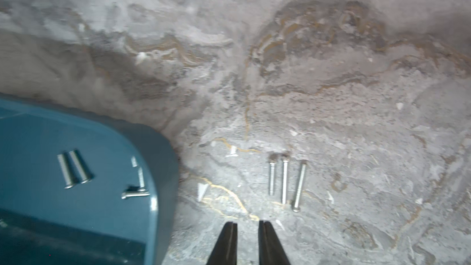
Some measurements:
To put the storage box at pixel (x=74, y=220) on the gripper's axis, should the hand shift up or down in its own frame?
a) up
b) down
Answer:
b
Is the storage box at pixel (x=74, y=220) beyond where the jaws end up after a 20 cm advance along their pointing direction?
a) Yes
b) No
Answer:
b
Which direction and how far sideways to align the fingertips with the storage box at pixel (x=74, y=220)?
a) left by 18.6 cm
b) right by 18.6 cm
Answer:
a
